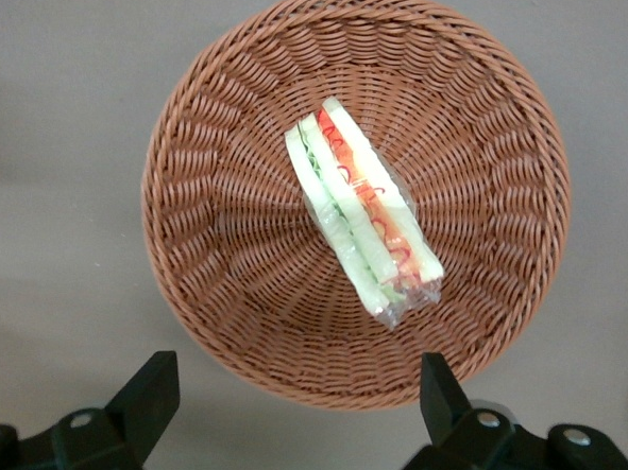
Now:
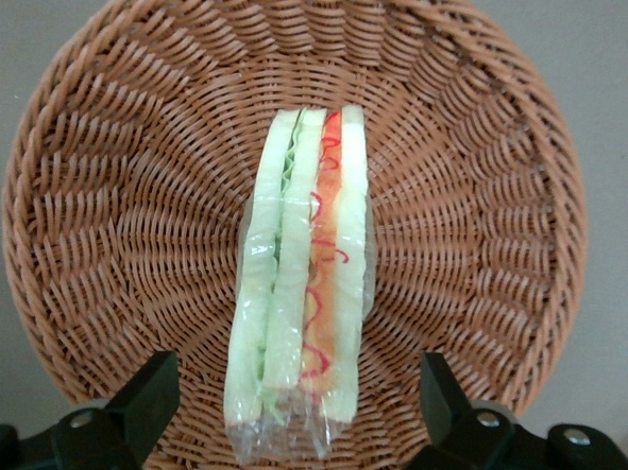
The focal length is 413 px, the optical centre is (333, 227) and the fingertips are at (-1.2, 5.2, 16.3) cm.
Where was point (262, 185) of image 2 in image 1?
[306, 182]
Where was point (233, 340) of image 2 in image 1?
[348, 272]
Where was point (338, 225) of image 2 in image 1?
[365, 174]
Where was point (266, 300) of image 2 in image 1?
[352, 241]
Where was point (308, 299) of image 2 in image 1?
[376, 226]
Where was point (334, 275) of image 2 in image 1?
[381, 202]
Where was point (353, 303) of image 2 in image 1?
[403, 211]
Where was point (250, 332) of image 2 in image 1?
[355, 262]
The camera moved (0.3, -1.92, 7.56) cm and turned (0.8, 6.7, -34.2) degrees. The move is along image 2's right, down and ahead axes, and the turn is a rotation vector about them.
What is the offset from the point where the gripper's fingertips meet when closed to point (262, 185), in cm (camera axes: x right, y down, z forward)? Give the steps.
In image 1: (306, 182)
Lens distortion: small
Without the rotation = (306, 182) rotated by (-0.8, -6.7, 34.2) degrees = (289, 166)
Shift in x = 289 − 262 = 27 px
Pixels from centre = 289 − 333 = -44 px
Depth = (focal length × move right − pixels from centre × move ahead) / shift = (413 × 0.3 − (-44) × 7.56) / 27 = (123.9 − (-332.64)) / 27 = 456.54 / 27 = 16.9 cm
Right of the camera = (x − centre x) × depth / focal length = (262 − 333) × 16.9 / 413 = -2.9 cm
Down from the camera = (y − centre y) × depth / focal length = (185 − 227) × 16.9 / 413 = -1.7 cm
From the fingertips = (right, down, depth) − fingertips = (-2.9, -1.7, 16.9) − (-1.2, 5.2, 16.3) = (-1.7, -6.9, 0.6) cm
Between the fingers? no
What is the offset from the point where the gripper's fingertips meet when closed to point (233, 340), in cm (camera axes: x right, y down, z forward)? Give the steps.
In image 1: (348, 272)
Lens distortion: small
Without the rotation = (348, 272) rotated by (-0.8, -6.7, 34.2) degrees = (273, 264)
Shift in y = 264 − 340 = -76 px
Pixels from centre = 264 − 227 = 37 px
Depth = (focal length × move down − pixels from centre × move ahead) / shift = (413 × (-1.92) − 37 × 7.56) / (-76) = (-792.96 − 279.72) / (-76) = -1072.68 / (-76) = 14.1 cm
Right of the camera = (x − centre x) × depth / focal length = (233 − 333) × 14.1 / 413 = -3.4 cm
Down from the camera = (y − centre y) × depth / focal length = (340 − 227) × 14.1 / 413 = 3.9 cm
From the fingertips = (right, down, depth) − fingertips = (-3.4, 3.9, 14.1) − (-1.2, 5.2, 16.3) = (-2.2, -1.3, -2.2) cm
Between the fingers? maybe
